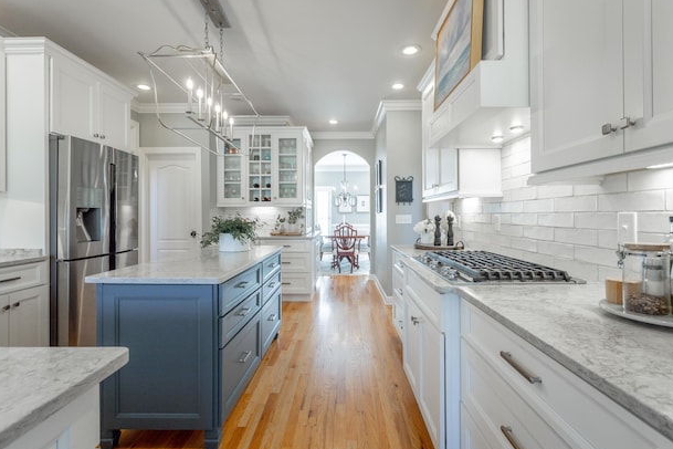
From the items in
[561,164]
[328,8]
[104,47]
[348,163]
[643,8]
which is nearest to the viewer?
[643,8]

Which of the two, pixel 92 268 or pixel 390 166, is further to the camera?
pixel 390 166

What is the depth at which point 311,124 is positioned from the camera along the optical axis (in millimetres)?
5471

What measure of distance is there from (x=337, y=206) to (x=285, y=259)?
19.4 ft

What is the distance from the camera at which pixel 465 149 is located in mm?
2269

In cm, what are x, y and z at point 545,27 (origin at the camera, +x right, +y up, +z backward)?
(79, 74, -122)

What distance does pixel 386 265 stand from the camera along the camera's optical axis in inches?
177

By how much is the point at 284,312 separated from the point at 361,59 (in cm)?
299

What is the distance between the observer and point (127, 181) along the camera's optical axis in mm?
3127

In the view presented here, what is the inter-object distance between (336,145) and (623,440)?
5834 mm

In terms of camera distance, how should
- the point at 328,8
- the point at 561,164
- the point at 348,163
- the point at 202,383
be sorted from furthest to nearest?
the point at 348,163, the point at 328,8, the point at 202,383, the point at 561,164

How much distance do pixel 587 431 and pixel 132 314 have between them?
184 centimetres

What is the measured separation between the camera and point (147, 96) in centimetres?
420

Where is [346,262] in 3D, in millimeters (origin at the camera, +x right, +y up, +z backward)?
(253, -944, -8162)

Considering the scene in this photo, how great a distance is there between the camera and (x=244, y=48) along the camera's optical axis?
2.99 metres

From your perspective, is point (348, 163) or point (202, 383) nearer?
point (202, 383)

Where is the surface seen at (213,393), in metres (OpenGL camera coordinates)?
(-0.62, -0.85, -1.68)

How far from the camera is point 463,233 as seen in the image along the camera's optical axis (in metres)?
2.88

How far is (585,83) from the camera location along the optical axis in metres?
1.00

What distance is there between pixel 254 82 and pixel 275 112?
1065 millimetres

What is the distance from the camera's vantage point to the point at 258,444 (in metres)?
1.74

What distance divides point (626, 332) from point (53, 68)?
361 cm
